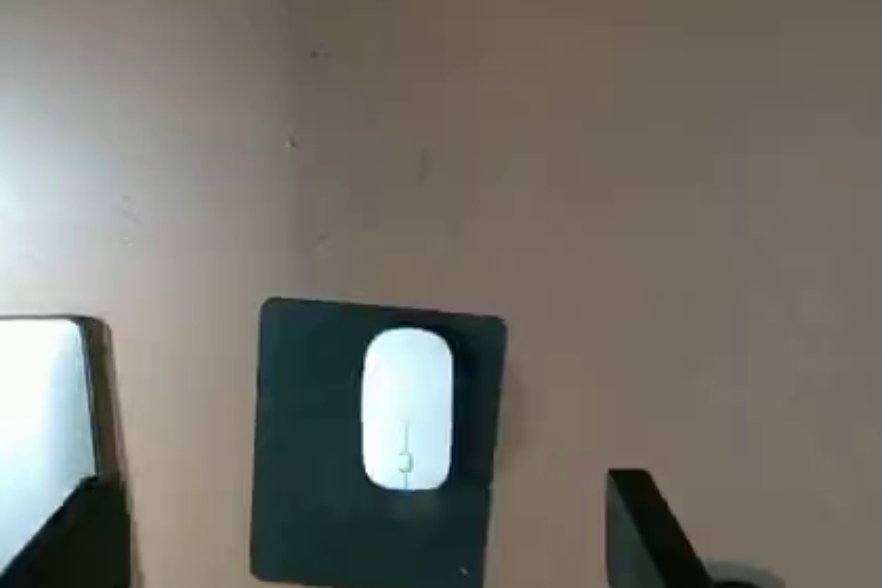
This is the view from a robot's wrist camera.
Along the gripper's pointing direction, the white mouse at x=408, y=360 lies ahead of the fingertips by 0.358 m.
